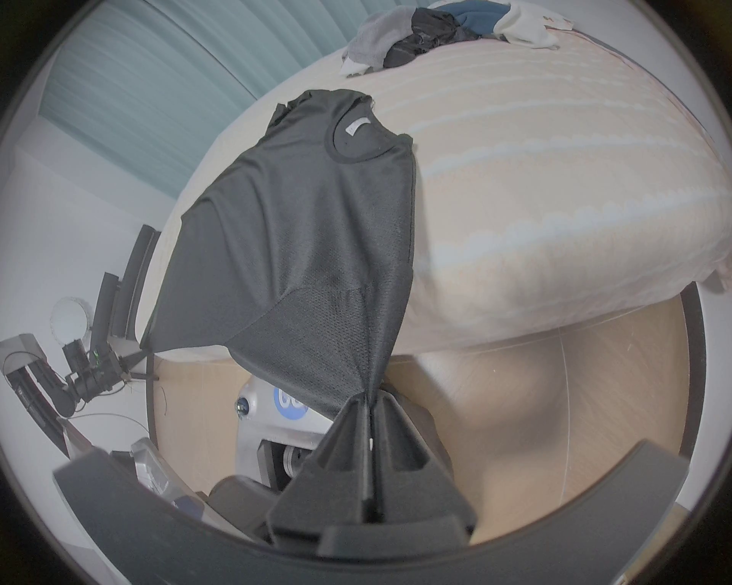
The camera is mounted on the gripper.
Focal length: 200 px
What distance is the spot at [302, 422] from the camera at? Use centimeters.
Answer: 30.7 centimetres
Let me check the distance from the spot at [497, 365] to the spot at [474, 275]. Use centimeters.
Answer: 43.7 centimetres
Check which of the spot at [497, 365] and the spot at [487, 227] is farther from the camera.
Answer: the spot at [497, 365]
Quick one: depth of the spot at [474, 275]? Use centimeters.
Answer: 12.1 centimetres
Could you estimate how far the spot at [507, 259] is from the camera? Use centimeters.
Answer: 11.2 centimetres
